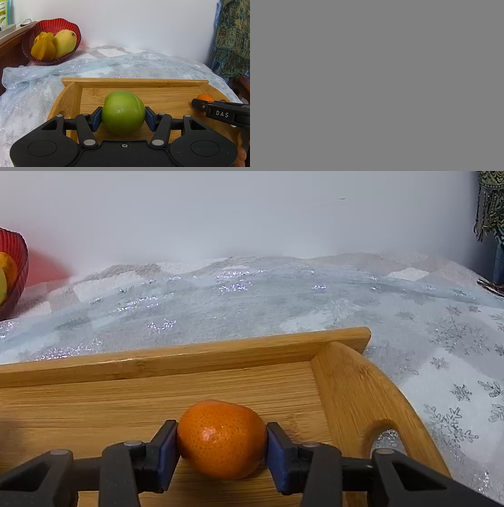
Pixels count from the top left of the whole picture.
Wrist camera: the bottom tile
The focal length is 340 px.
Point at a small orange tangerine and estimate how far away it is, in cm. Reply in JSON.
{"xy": [221, 439], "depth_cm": 12.2}
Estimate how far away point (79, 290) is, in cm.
44.4
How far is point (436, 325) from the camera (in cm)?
26.6
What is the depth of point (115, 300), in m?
0.379
